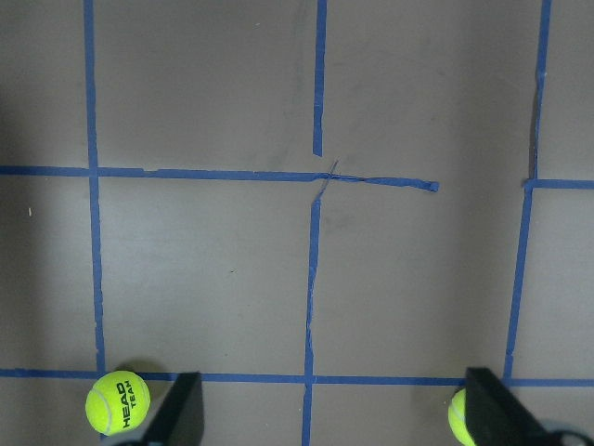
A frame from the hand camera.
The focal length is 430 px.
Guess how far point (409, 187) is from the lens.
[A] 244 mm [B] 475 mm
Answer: [B] 475 mm
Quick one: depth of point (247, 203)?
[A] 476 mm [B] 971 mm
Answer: [A] 476 mm
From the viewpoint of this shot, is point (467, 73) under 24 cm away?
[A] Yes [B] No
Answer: [B] No
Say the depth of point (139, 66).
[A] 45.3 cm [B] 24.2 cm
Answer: [A] 45.3 cm
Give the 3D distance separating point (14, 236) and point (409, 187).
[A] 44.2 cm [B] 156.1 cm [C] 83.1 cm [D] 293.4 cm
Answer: [A] 44.2 cm
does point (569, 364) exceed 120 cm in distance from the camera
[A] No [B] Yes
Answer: [A] No
